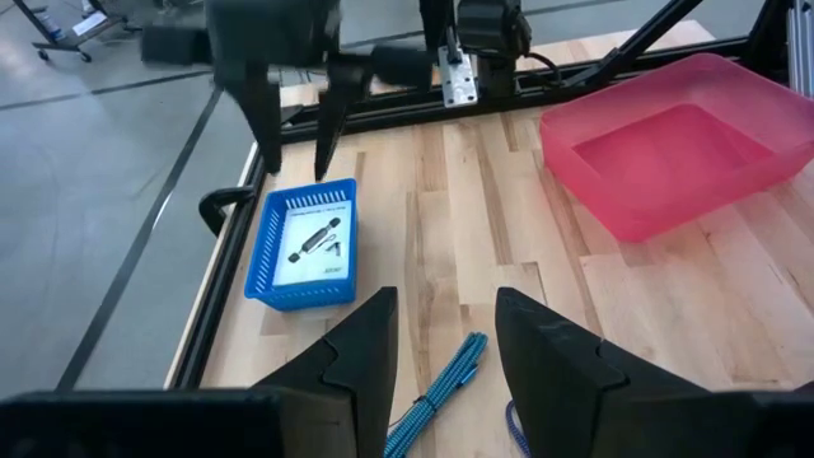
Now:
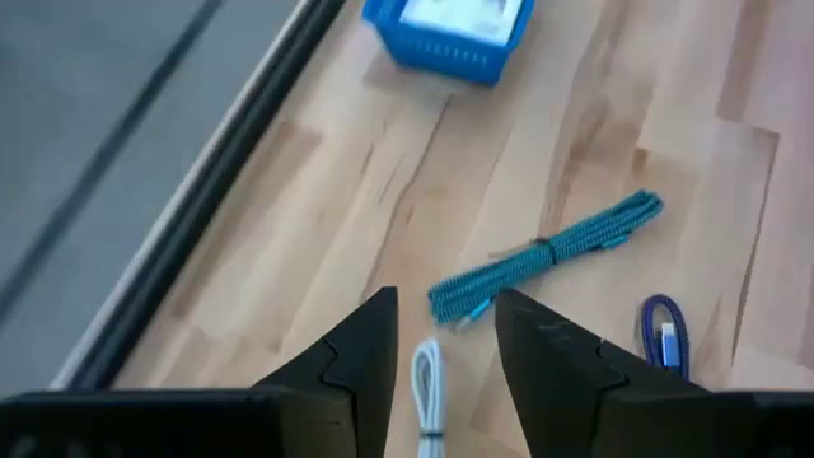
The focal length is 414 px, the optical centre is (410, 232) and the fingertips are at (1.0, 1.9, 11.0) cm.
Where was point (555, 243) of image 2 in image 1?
[429, 395]
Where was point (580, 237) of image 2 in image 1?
[445, 382]
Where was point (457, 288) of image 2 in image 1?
out of view
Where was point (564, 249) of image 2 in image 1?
[437, 397]
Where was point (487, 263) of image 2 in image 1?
[391, 431]
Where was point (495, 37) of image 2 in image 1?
[340, 273]
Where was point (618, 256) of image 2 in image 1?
[475, 387]
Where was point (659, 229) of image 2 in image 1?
[494, 353]
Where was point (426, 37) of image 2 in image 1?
[293, 289]
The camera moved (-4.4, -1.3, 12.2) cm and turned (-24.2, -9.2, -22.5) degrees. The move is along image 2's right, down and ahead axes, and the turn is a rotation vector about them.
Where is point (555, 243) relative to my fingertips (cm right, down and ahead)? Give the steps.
Match in image 1: (429, 395)
Lens distortion: small
Corrected for the turn = (429, 395) rotated by (24.2, 9.2, 22.5) degrees = (465, 225)
Shift in x = 465 − 555 = -90 px
Pixels from centre = 465 − 410 = 55 px
Depth = (focal length × move right − pixels from centre × move ahead) ÷ shift = (414 × (-4.4) − 55 × 12.2) ÷ (-90) = (-1821.6 − 671) ÷ (-90) = -2492.6 ÷ (-90) = 27.7 cm
Right of the camera = (x − centre x) × depth ÷ focal length = (555 − 410) × 27.7 ÷ 414 = 9.7 cm
Down from the camera = (y − centre y) × depth ÷ focal length = (243 − 232) × 27.7 ÷ 414 = 0.7 cm
Offset = (right, down, depth) − fingertips = (9.7, 0.7, 27.7) − (1.0, 1.9, 11.0) = (8.7, -1.2, 16.7) cm
Between the fingers? no
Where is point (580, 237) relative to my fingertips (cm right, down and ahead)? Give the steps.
Match in image 1: (445, 382)
Lens distortion: small
Corrected for the turn = (445, 382) rotated by (24.2, 9.2, 22.5) degrees = (484, 221)
Shift in x = 484 − 580 = -96 px
Pixels from centre = 484 − 410 = 74 px
Depth = (focal length × move right − pixels from centre × move ahead) ÷ shift = (414 × (-4.4) − 74 × 12.2) ÷ (-96) = (-1821.6 − 902.8) ÷ (-96) = -2724.4 ÷ (-96) = 28.4 cm
Right of the camera = (x − centre x) × depth ÷ focal length = (580 − 410) × 28.4 ÷ 414 = 11.7 cm
Down from the camera = (y − centre y) × depth ÷ focal length = (237 − 232) × 28.4 ÷ 414 = 0.3 cm
Offset = (right, down, depth) − fingertips = (11.7, 0.3, 28.4) − (1.0, 1.9, 11.0) = (10.7, -1.6, 17.4) cm
Between the fingers? no
